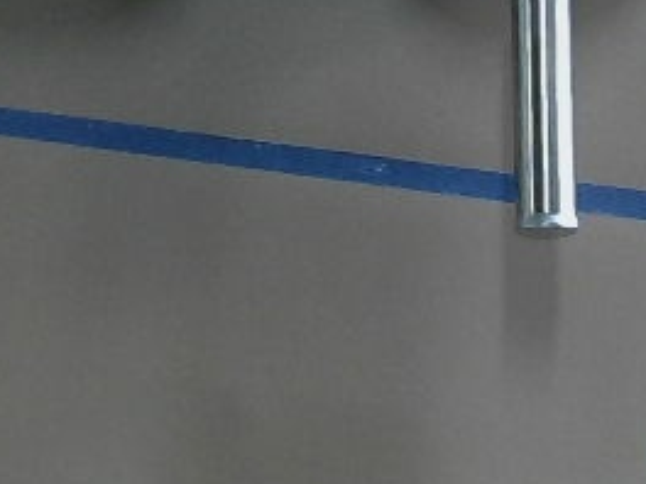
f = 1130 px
Q: What's the camera depth reading for point (x=23, y=341)? Use cm.
A: The z-distance from the camera to point (x=23, y=341) is 41.2cm.
Q: Estimate, in the real 3D scene, the distance from point (x=13, y=206) to point (x=23, y=341). Use cm.
A: Point (x=13, y=206) and point (x=23, y=341) are 4.7cm apart.
Q: Please tell me the depth of point (x=13, y=206) as seen from the camera. Use cm.
A: The scene depth at point (x=13, y=206) is 41.7cm.
Q: Are the camera and point (x=106, y=106) more than 20cm apart?
A: yes
Q: Looking at this photo, what's the depth of point (x=74, y=255)? Use cm.
A: The distance from the camera to point (x=74, y=255) is 41.1cm.
Q: Point (x=336, y=370) from point (x=304, y=402), distance? Use cm.
A: Between point (x=336, y=370) and point (x=304, y=402), the distance is 1.6cm.
Q: how far away is point (x=336, y=370) from the camera in this shot
Use cm.
A: From the lens, point (x=336, y=370) is about 39.1cm away.
